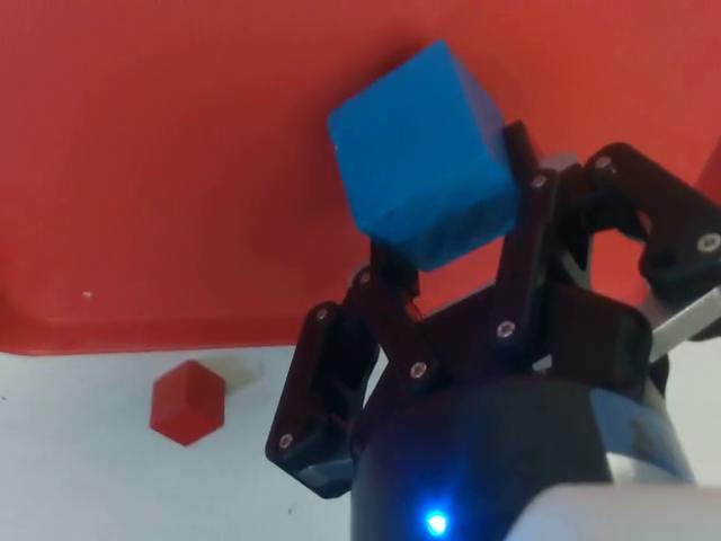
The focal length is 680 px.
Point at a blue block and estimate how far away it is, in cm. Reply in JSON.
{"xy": [439, 157], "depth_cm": 20.0}
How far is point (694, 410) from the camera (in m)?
0.49
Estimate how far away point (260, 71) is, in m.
0.25
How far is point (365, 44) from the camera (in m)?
0.25
